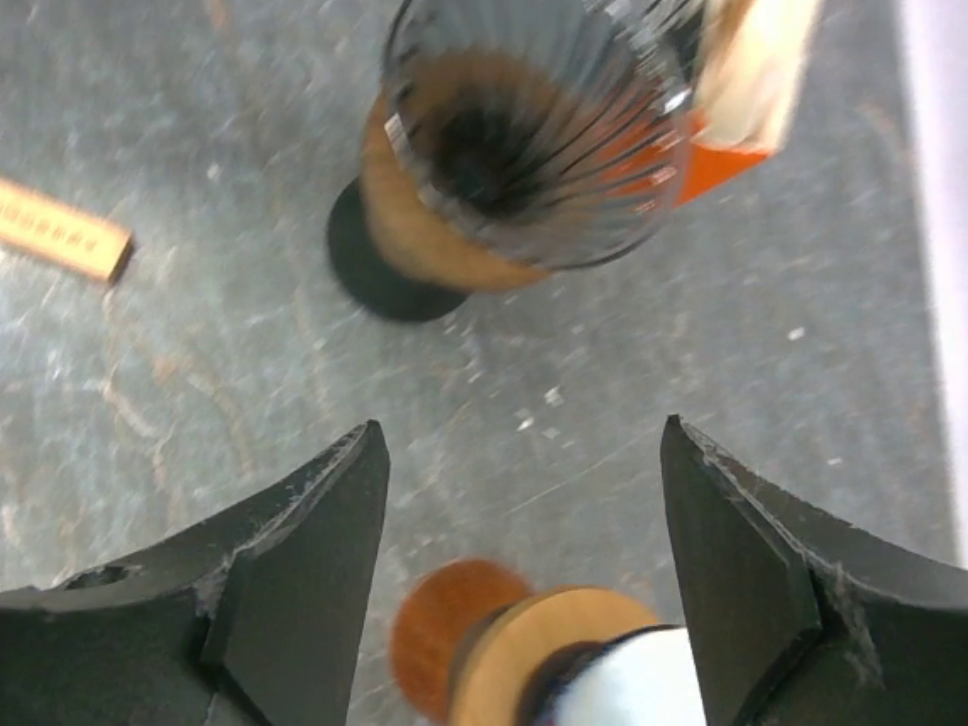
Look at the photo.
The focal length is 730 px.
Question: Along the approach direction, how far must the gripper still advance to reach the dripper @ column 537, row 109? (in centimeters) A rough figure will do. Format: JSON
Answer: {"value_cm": 18}

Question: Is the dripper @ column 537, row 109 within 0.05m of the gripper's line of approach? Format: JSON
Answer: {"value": true}

